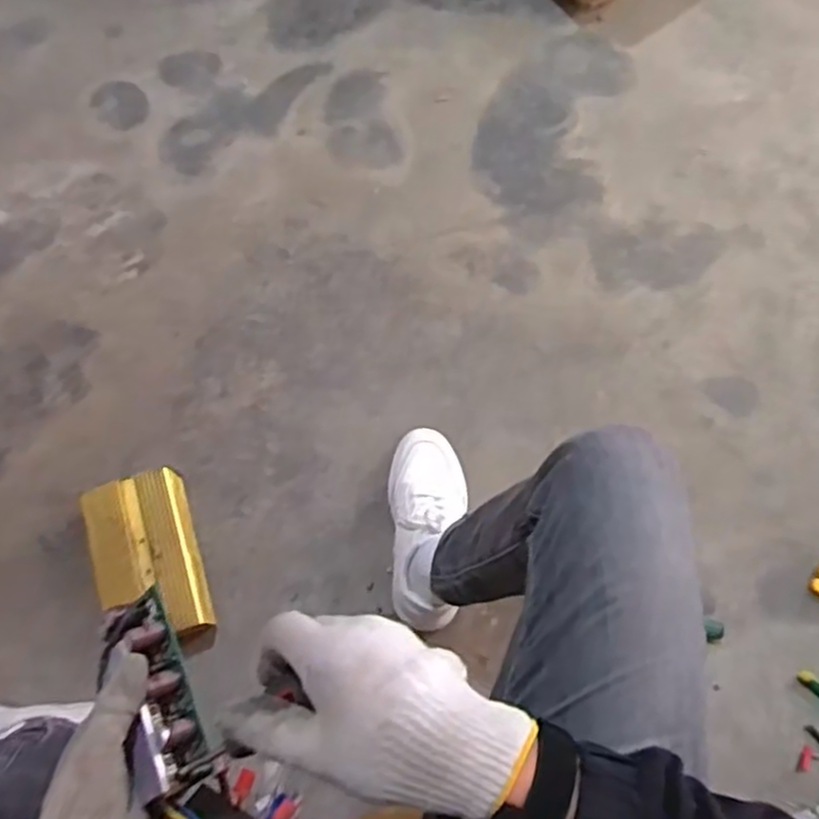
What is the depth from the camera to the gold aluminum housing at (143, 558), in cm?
97.8
